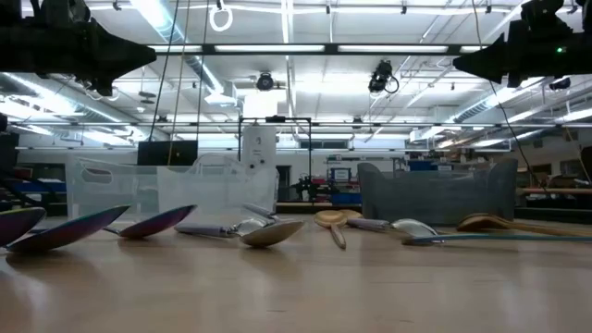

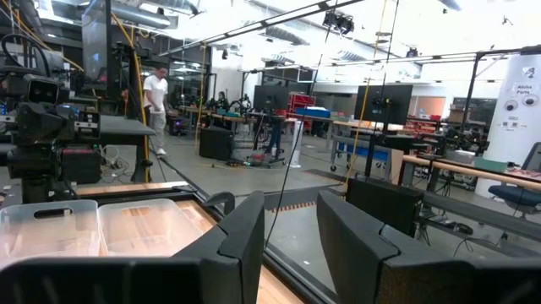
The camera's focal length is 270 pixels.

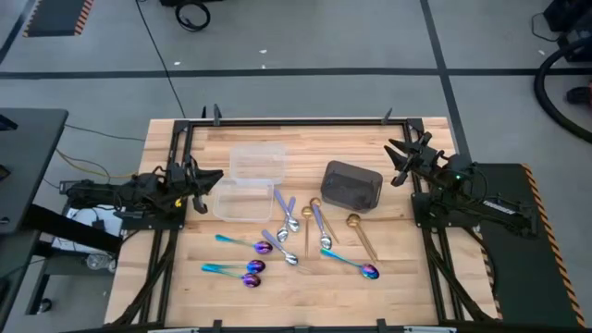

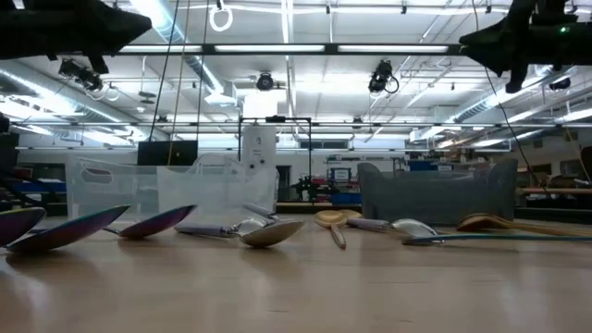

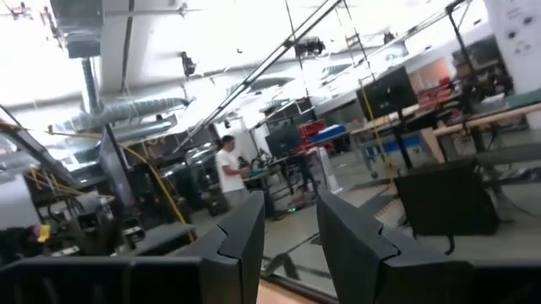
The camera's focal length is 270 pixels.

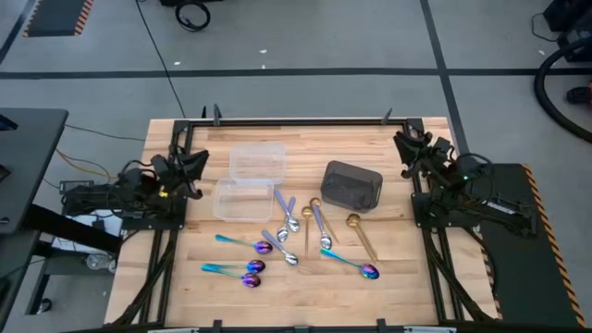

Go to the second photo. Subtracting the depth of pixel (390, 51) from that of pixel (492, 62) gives -3.9 ft.
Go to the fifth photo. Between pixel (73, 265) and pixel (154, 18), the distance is 13.1 ft.
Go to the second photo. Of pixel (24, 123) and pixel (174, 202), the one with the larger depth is pixel (174, 202).
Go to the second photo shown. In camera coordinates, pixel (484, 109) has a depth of 14.2 ft.
